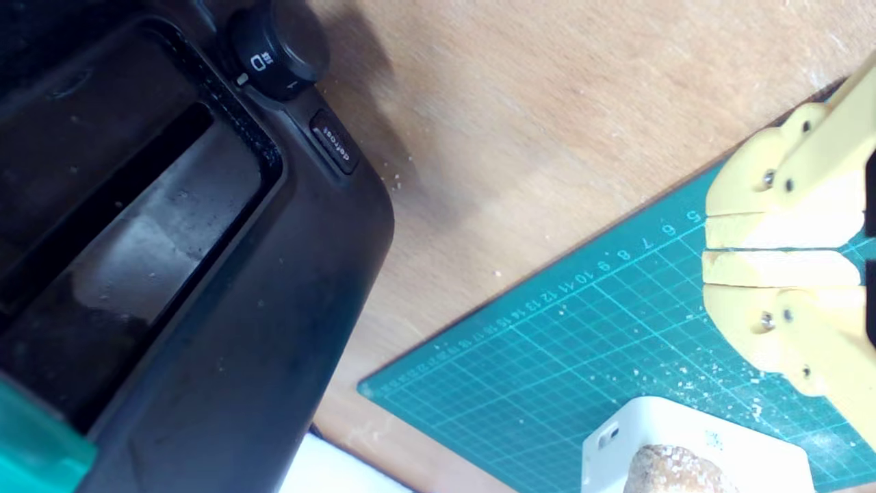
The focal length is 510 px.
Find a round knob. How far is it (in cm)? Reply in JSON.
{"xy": [278, 36], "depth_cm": 18.7}
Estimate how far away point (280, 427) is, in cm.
18.2
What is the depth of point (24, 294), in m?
0.125
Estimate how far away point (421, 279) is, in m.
0.363
